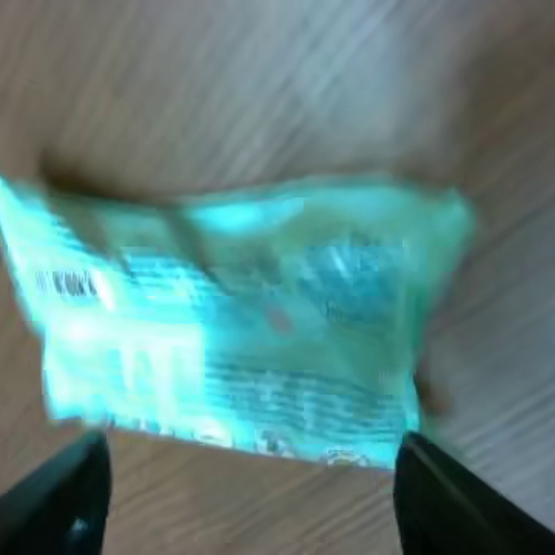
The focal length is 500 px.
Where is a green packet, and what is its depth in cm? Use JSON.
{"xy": [228, 307], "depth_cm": 13.7}
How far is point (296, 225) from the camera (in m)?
0.13
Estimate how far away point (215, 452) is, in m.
0.18
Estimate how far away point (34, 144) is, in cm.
15.6
